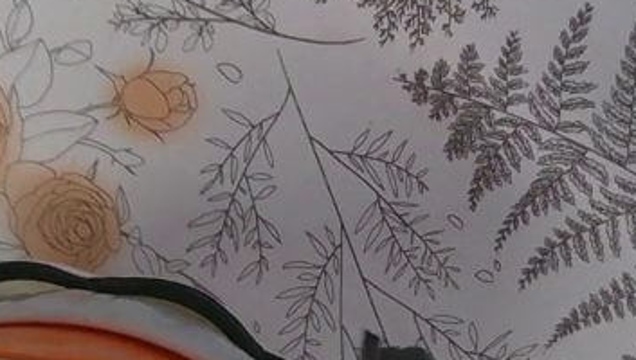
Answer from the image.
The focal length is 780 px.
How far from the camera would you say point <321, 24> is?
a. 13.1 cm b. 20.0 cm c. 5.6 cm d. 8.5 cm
b
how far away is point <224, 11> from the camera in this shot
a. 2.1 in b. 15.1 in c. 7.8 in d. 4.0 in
c
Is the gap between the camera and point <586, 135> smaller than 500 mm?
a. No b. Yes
b
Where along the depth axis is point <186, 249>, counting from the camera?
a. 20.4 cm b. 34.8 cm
a
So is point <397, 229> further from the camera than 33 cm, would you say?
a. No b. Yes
a
